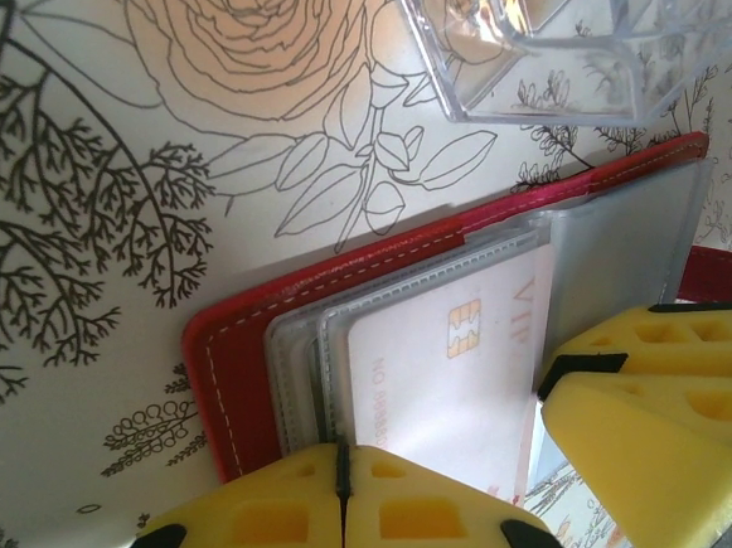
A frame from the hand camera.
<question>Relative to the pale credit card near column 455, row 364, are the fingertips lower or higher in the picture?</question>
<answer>lower</answer>
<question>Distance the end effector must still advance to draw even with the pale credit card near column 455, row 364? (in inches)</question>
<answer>roughly 0.6in</answer>
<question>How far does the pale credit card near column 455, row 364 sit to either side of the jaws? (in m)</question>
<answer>0.023m right</answer>
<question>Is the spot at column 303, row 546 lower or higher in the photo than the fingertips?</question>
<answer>lower</answer>
